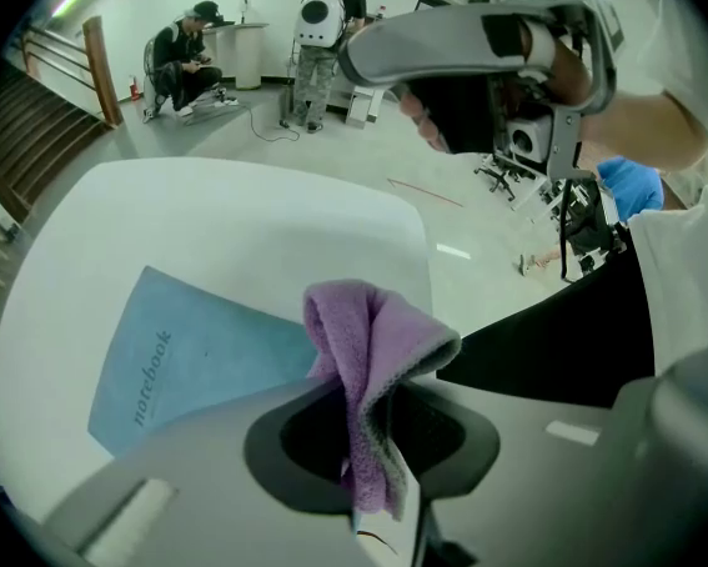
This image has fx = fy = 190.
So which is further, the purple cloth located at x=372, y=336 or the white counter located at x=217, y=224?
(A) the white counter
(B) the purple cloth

(A)

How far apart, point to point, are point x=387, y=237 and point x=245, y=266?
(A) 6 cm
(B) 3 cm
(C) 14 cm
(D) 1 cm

(C)

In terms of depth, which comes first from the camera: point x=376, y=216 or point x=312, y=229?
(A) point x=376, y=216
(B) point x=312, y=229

(B)

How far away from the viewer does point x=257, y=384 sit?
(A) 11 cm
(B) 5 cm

(A)

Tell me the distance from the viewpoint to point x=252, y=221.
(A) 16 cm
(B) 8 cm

(A)

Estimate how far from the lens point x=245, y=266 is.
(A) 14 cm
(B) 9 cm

(A)

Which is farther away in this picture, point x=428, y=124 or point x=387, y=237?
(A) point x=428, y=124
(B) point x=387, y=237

(B)

